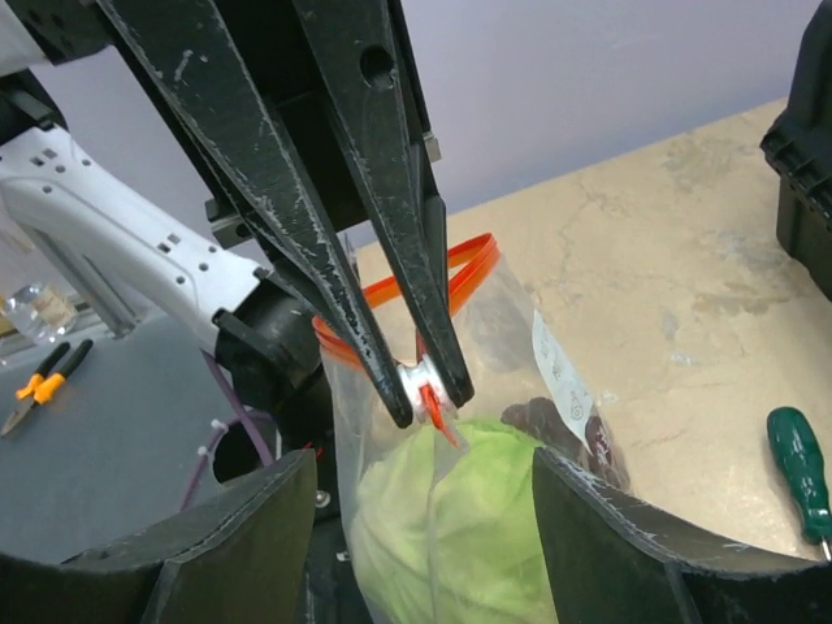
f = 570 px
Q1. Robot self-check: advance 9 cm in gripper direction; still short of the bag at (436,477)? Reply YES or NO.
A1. NO

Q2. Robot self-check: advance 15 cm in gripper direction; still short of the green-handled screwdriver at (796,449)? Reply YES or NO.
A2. NO

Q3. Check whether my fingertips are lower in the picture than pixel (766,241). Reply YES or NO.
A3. YES.

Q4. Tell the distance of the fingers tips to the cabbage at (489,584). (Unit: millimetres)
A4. About 78 mm from the cabbage at (489,584).

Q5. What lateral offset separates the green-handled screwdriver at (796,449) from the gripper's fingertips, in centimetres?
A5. Maybe 23.5 cm right.

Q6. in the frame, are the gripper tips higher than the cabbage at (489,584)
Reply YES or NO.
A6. YES.

